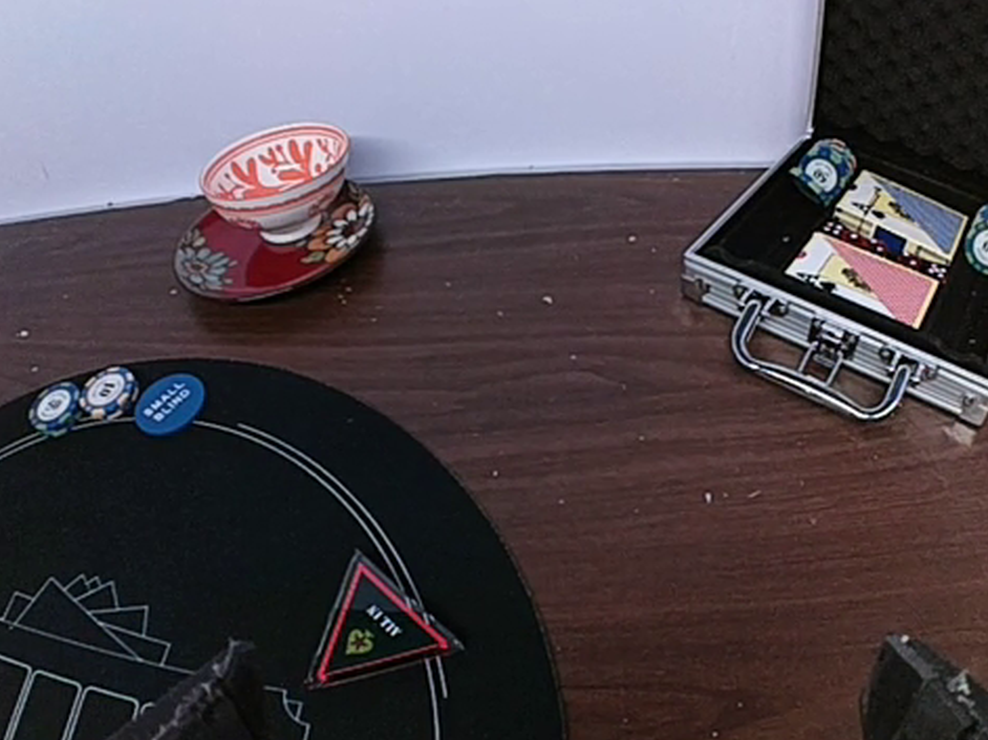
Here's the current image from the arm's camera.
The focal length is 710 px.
Which direction, left or right, aligns the end effector with the blue-white chip at column 170, row 401?
The blue-white chip at column 170, row 401? left.
How far back from the lens is the small black triangle marker in centimeters?
I'd estimate 28.1 cm.
How far in front of the tool tip does the blue-white chip at column 170, row 401 sit along the gripper's axis, ignoring sideways offset in centimeters?
Something like 26.9 cm.
How much left-right adjustment before the fingers are lined up with the small black triangle marker in centimeters?
Roughly 8.0 cm to the left.
